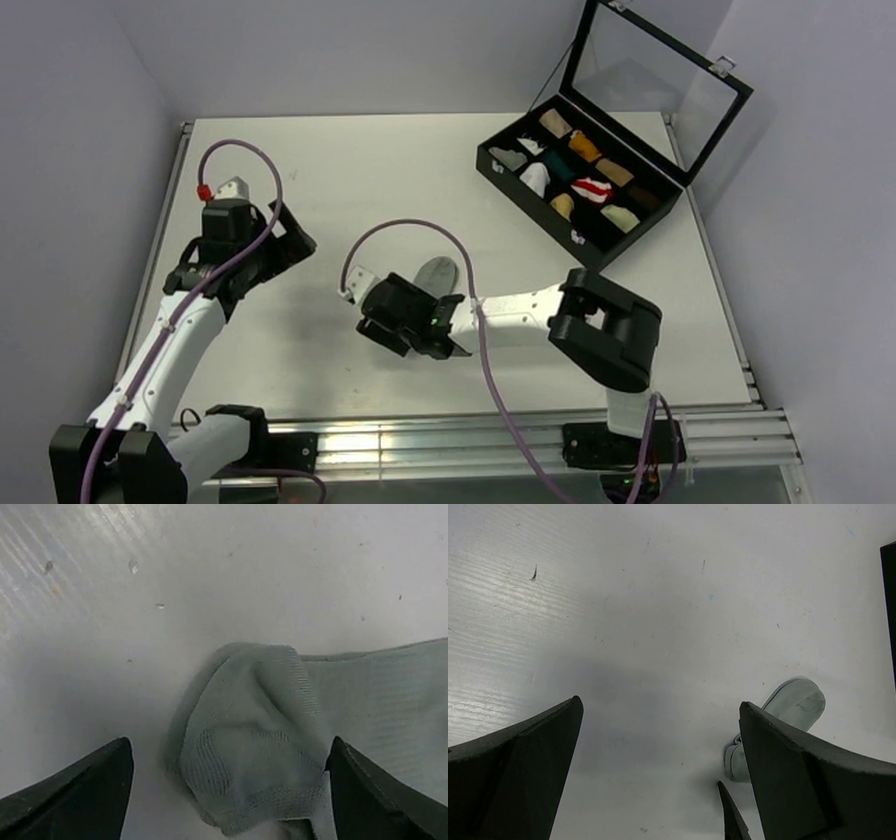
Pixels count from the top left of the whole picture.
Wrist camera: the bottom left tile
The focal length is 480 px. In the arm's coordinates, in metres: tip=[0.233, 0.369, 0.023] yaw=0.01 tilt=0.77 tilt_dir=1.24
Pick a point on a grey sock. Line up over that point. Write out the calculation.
Grey sock: at (393, 726)
Where the gripper would land: (228, 753)
Error right in the image ≈ 0.070 m
Error up in the image ≈ 0.000 m
Image right, in the arm's axes = (cos(yaw), sin(yaw)) = (cos(0.01), sin(0.01)) = (1.000, 0.010)
Image up, in the arm's axes = (-sin(yaw), cos(yaw)) = (-0.010, 1.000)
Move = error right × image right + error up × image up = 0.070 × (1.000, 0.010) + 0.000 × (-0.010, 1.000) = (0.070, 0.001) m
New position = tip + move = (0.233, 0.369) + (0.070, 0.001) = (0.303, 0.370) m
Length of the move = √(0.070² + 0.001²) = 0.070 m
Already lined up (within 0.02 m)? 0.070 ≥ 0.02, so no
